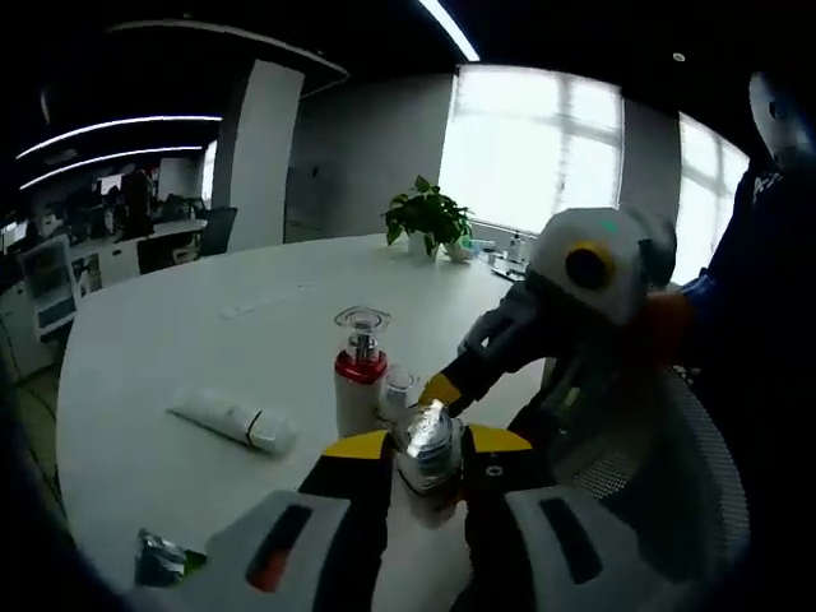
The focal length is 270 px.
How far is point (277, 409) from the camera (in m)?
0.295
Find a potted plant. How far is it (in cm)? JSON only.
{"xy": [423, 213], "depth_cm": 112.9}
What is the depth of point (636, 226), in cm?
10.6
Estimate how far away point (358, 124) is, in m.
2.853
